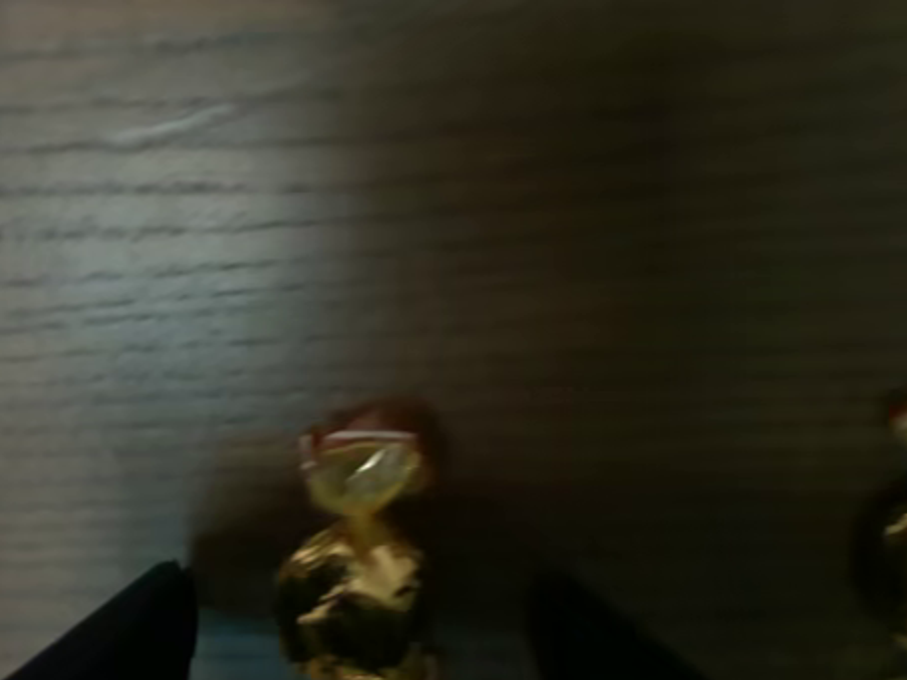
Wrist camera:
Laterally, the gold foil-wrapped candy at (350, 602) lies away from the gripper tips by 3 mm left.
